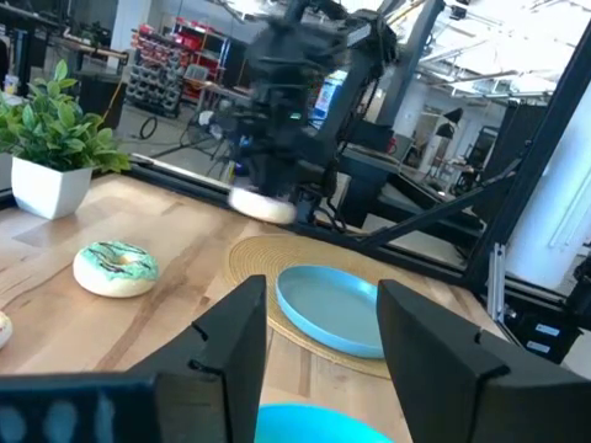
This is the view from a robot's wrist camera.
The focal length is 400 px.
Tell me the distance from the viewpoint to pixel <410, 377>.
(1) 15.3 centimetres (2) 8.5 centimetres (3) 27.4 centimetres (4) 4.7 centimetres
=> 2
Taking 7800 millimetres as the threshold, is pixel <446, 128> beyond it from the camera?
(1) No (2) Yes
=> 1
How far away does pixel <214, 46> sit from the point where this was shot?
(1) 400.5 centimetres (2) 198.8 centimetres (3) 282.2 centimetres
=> 1
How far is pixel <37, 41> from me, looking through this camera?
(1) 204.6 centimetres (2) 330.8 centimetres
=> 2
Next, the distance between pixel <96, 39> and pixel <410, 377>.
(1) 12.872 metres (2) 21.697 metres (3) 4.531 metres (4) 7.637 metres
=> 3
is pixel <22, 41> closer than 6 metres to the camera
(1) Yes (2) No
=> 1
